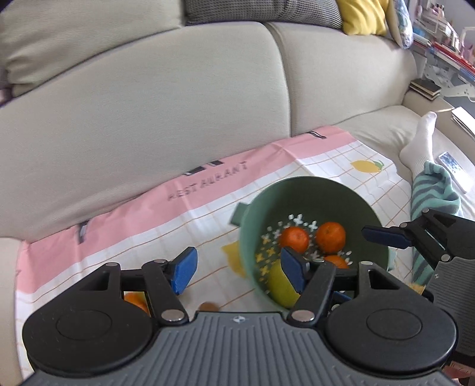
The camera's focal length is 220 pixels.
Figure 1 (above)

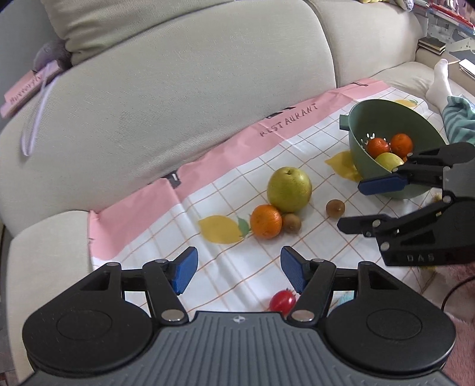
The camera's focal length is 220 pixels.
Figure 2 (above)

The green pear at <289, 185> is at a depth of 27.5 cm.
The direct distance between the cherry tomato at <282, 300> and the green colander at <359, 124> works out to 32.2 cm.
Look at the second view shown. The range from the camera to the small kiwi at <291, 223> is 28.8 cm.
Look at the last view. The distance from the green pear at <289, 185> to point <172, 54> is 33.5 cm.
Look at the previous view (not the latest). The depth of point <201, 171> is 44.0 cm.
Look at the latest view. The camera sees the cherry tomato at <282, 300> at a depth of 23.5 cm.
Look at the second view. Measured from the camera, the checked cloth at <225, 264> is 28.7 cm away.
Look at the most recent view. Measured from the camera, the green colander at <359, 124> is 34.4 cm away.
